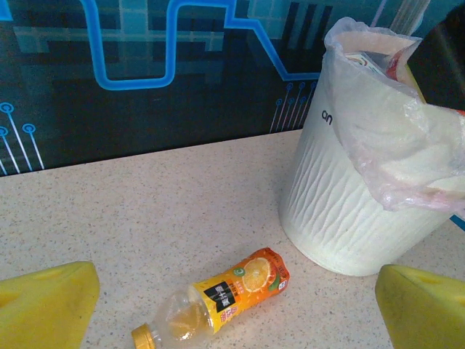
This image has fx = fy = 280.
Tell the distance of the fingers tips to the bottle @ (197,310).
0.265 metres
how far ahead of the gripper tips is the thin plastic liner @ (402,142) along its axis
0.186 metres
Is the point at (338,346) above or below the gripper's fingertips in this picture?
Below
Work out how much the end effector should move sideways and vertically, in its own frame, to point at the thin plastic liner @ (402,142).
0.156 metres to the right, then 0.021 metres down
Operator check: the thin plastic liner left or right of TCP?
Right
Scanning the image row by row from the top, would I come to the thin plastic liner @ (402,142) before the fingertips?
Yes
